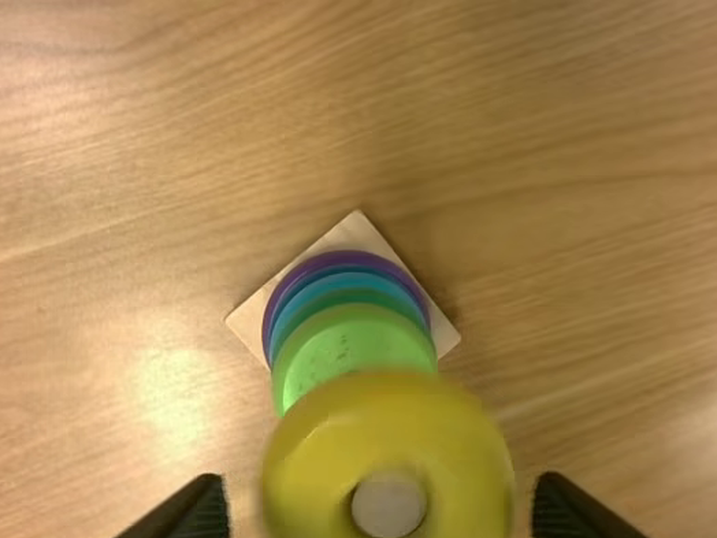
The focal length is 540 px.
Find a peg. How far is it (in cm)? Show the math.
Location: (389, 504)
Endpoints: (350, 504), (426, 504)
Span in the image = 426 - 350 = 76 px
True span ≈ 1.4 cm
Depth = focal length × true span / span in the image = 540 × 1.4 / 76 = 9.9 cm
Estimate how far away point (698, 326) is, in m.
0.30
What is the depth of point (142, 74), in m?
0.25
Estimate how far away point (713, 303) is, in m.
0.30
